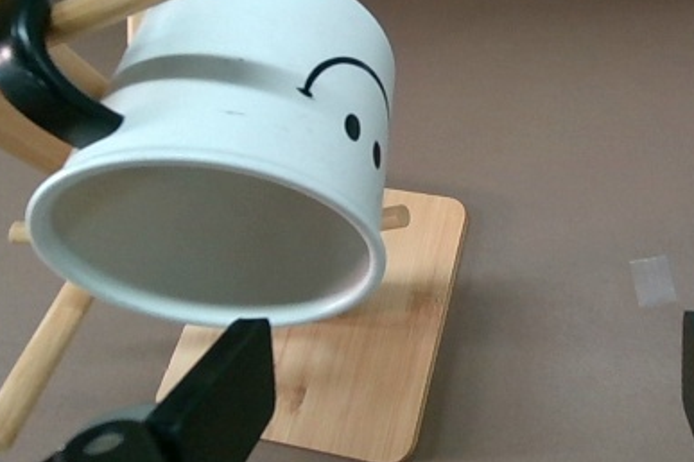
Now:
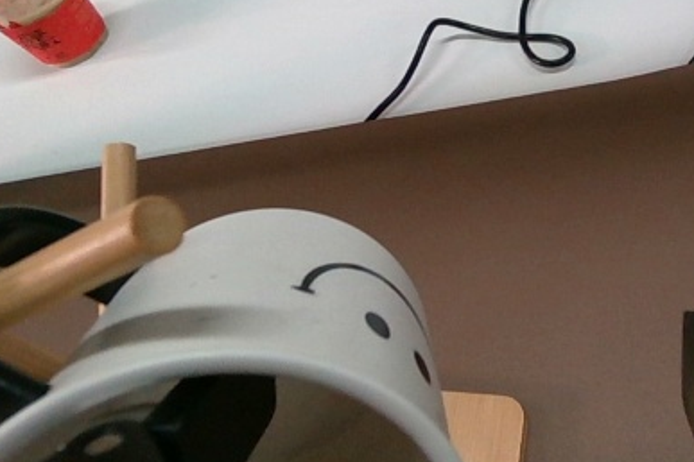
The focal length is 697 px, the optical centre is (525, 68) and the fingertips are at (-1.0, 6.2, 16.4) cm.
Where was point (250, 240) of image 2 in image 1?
[279, 5]
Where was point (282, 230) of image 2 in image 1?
[307, 4]
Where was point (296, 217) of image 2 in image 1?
out of view
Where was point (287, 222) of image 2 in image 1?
out of view
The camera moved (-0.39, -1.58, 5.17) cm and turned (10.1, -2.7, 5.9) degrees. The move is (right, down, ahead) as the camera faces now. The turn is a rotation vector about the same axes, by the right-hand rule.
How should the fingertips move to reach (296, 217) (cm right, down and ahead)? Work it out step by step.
Match in image 1: out of view, so can't triangulate
Estimated depth ≈ 17.5 cm
Right of the camera = (x − centre x) × depth ÷ focal length = (296 − 525) × 17.5 ÷ 697 = -5.7 cm
Down from the camera = (y − centre y) × depth ÷ focal length = (217 − 68) × 17.5 ÷ 697 = 3.7 cm
Offset = (right, down, depth) − fingertips = (-5.7, 3.7, 17.5) − (-1.0, 6.2, 16.4) = (-4.7, -2.5, 1.1) cm
Is that point where the fingertips would close? no
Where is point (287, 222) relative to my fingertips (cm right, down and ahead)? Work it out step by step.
Match in image 1: out of view, so can't triangulate
Estimated depth ≈ 17.1 cm
Right of the camera = (x − centre x) × depth ÷ focal length = (287 − 525) × 17.1 ÷ 697 = -5.8 cm
Down from the camera = (y − centre y) × depth ÷ focal length = (222 − 68) × 17.1 ÷ 697 = 3.8 cm
Offset = (right, down, depth) − fingertips = (-5.8, 3.8, 17.1) − (-1.0, 6.2, 16.4) = (-4.8, -2.4, 0.7) cm
Is that point where the fingertips would close? no
